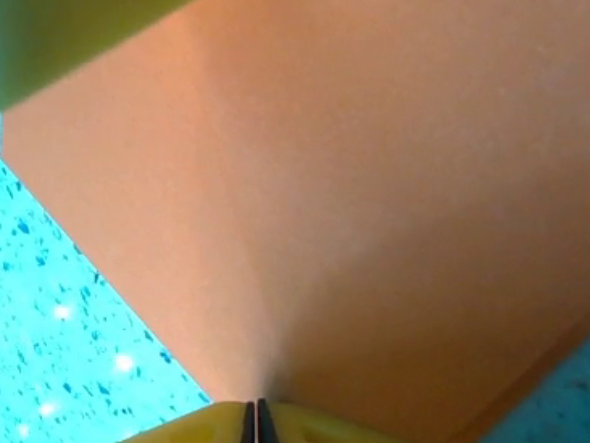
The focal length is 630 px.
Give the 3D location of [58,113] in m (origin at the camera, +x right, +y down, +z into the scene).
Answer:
(-0.040, -0.018, 0.104)

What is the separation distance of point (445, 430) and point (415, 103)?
0.038 metres

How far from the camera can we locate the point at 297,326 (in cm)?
8.4

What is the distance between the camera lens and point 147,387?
117 millimetres

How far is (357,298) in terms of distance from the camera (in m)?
0.075

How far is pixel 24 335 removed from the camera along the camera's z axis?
0.149m

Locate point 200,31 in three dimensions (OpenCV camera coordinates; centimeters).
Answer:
(-1.2, -2.3, 7.6)

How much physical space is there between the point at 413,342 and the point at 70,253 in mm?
74

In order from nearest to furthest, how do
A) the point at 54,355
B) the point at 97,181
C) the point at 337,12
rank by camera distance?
the point at 337,12, the point at 97,181, the point at 54,355

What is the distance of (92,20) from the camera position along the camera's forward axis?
39 millimetres

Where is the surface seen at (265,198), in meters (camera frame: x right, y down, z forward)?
(-0.004, -0.003, 0.079)

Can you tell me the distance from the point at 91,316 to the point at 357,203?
0.240 ft

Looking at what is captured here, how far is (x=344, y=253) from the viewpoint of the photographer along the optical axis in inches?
2.92

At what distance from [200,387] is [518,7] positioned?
77 millimetres

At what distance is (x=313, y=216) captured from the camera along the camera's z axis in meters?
0.075

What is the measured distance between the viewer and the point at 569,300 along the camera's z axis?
59 millimetres

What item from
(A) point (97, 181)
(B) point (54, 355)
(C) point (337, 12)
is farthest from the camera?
(B) point (54, 355)

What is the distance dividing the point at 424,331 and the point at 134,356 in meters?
0.065

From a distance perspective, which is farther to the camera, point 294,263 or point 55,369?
point 55,369

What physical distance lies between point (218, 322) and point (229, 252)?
0.54 inches

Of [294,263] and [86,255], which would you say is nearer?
[294,263]

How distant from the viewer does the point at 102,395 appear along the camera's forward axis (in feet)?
0.431

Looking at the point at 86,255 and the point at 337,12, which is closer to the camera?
the point at 337,12
